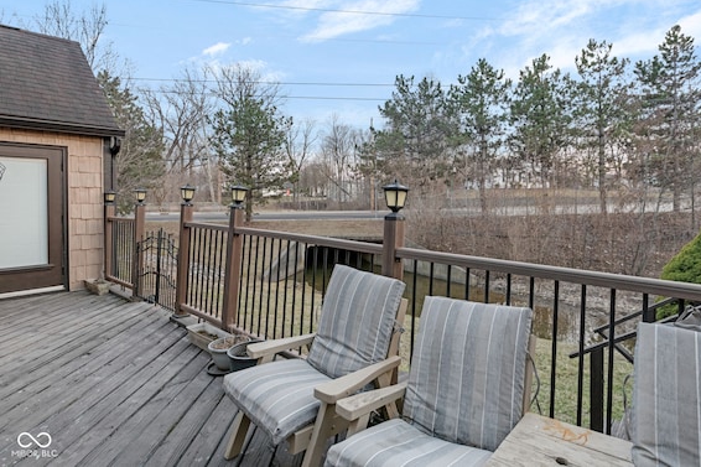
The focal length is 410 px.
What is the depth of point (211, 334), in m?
3.588
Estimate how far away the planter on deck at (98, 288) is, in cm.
549.2
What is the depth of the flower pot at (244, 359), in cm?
287.7
